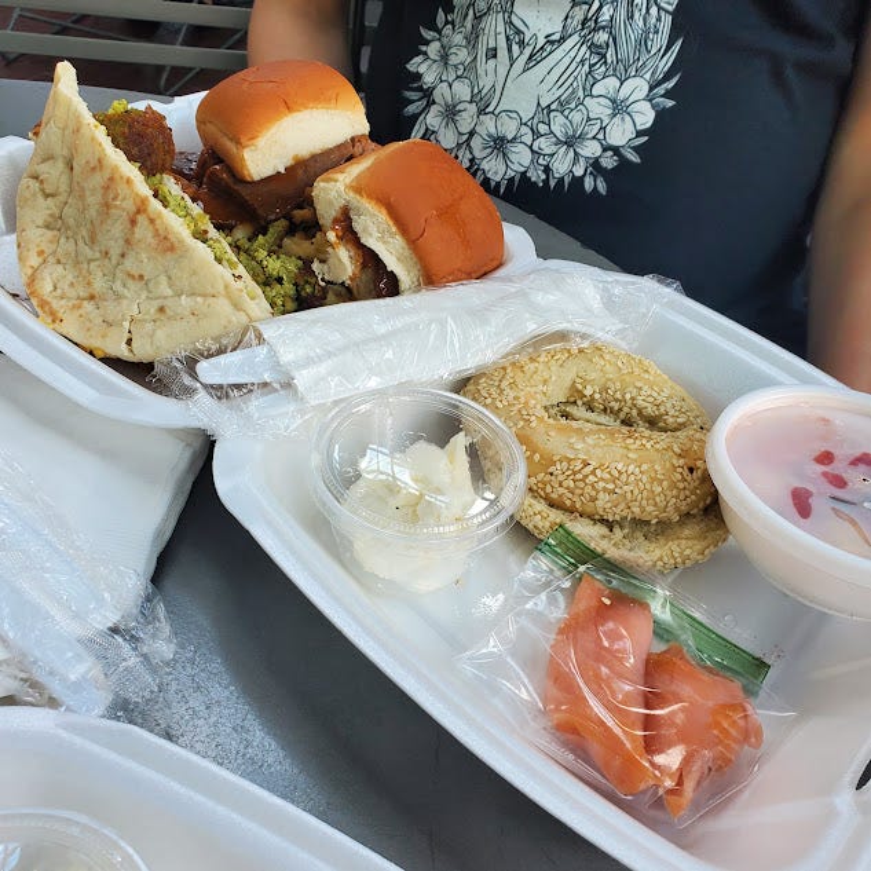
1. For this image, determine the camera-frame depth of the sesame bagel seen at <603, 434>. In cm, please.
50.1 centimetres
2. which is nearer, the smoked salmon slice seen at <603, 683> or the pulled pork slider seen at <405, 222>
the smoked salmon slice
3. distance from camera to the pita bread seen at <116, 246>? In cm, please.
50.4 centimetres
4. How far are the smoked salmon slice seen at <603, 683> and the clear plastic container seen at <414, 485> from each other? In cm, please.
9.9 centimetres
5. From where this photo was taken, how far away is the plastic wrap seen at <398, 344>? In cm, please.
50.5 centimetres
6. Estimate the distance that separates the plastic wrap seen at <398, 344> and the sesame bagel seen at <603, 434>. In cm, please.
8.7 centimetres
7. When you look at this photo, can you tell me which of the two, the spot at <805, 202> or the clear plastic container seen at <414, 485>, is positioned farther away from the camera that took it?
the spot at <805, 202>
